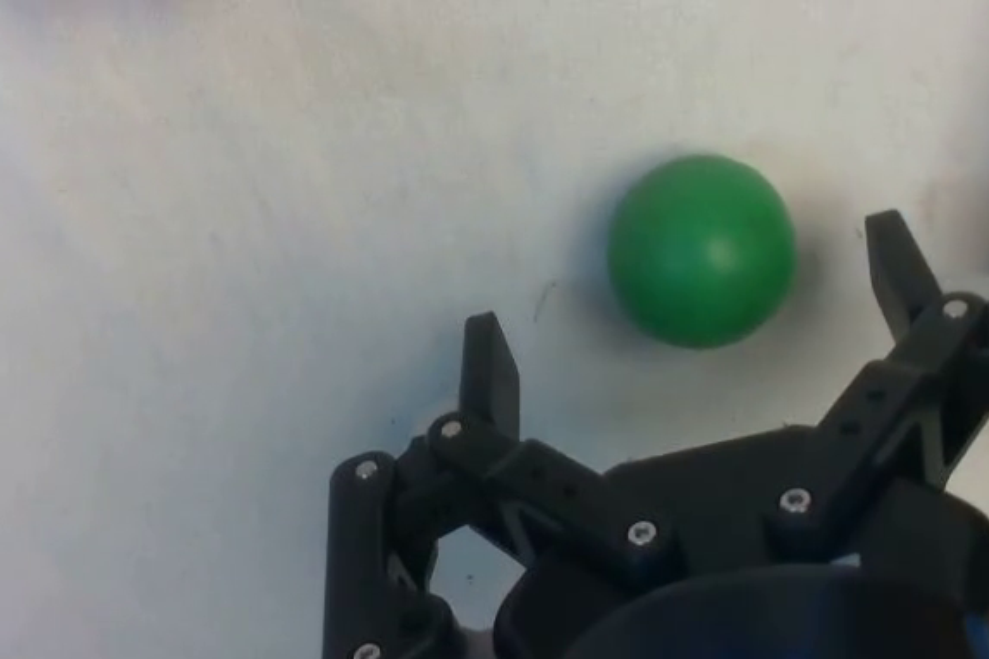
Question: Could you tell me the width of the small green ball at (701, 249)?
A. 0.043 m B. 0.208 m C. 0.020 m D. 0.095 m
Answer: A.

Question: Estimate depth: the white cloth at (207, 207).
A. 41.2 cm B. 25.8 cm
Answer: B.

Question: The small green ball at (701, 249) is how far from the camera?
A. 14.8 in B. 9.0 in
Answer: B.

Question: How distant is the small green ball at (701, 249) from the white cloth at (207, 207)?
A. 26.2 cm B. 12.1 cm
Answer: B.

